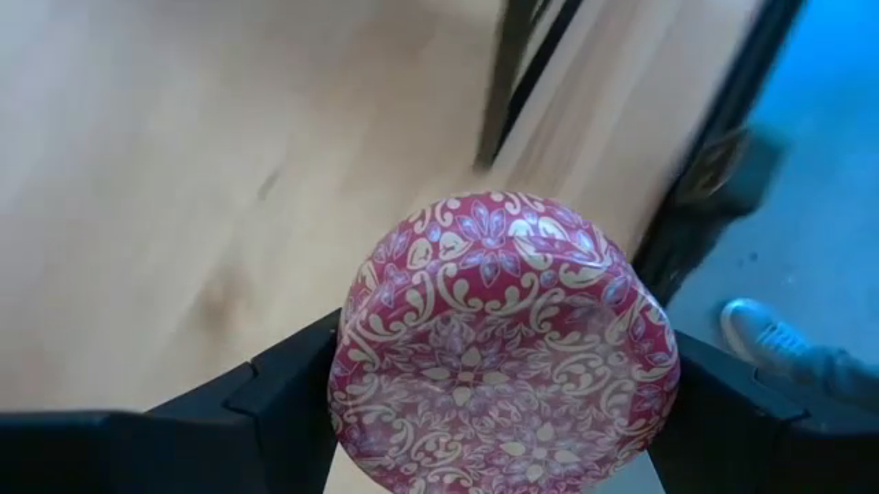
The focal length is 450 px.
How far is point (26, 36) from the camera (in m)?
0.30
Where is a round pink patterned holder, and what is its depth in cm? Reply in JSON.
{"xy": [501, 342], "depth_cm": 6.8}
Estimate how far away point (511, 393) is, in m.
0.07
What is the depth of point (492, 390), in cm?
7.2
